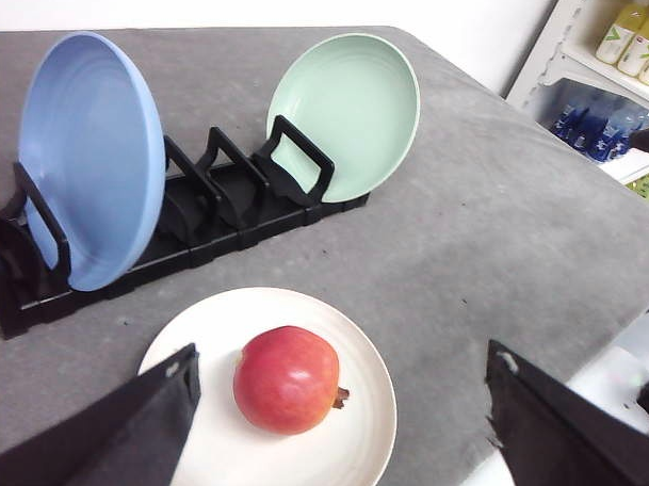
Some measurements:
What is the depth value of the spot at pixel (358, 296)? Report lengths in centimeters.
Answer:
50.9 cm
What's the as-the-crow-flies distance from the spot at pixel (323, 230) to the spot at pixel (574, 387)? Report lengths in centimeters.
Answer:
31.7 cm
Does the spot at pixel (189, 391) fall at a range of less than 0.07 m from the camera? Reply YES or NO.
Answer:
NO
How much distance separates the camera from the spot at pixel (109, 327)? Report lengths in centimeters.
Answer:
41.5 cm
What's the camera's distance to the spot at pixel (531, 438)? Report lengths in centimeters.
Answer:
9.8 cm
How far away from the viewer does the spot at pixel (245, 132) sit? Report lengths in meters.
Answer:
0.668 m
